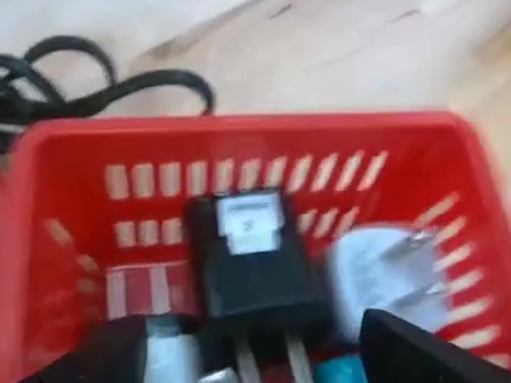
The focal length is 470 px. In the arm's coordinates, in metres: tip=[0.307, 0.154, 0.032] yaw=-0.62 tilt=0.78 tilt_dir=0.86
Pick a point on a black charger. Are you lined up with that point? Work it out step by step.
Black charger: pixel (254, 265)
Where the gripper would land if lowered straight down: (258, 330)
Gap right in the picture ~ 0.000 m
Gap up in the picture ~ 0.016 m
Picture right, in the arm's axes = (cos(yaw), sin(yaw)) = (cos(-0.62), sin(-0.62)) = (0.814, -0.581)
Picture up, in the arm's axes = (-sin(yaw), cos(yaw)) = (0.581, 0.814)
Move = gap right * picture right + gap up * picture up = 0.000 * (0.814, -0.581) + 0.016 * (0.581, 0.814) = (0.009, 0.013) m
Goal = tip + move = (0.307, 0.154) + (0.009, 0.013) = (0.316, 0.167) m
Distance to move = sqrt(0.009**2 + 0.013**2) = 0.016 m
Lined up (within 0.02 m)? 0.016 < 0.02, so yes
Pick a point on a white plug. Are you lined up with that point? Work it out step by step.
White plug: pixel (378, 278)
Where the gripper would land if lowered straight down: (258, 330)
Gap right in the picture ~ 0.031 m
Gap up in the picture ~ 0.013 m
Picture right, in the arm's axes = (cos(yaw), sin(yaw)) = (cos(-0.62), sin(-0.62)) = (0.814, -0.581)
Picture up, in the arm's axes = (-sin(yaw), cos(yaw)) = (0.581, 0.814)
Move = gap right * picture right + gap up * picture up = 0.031 * (0.814, -0.581) + 0.013 * (0.581, 0.814) = (0.033, -0.007) m
Goal = tip + move = (0.307, 0.154) + (0.033, -0.007) = (0.340, 0.147) m
Distance to move = sqrt(0.033**2 + (-0.007)**2) = 0.034 m
Lined up (within 0.02 m)? 0.034 >= 0.02, so no
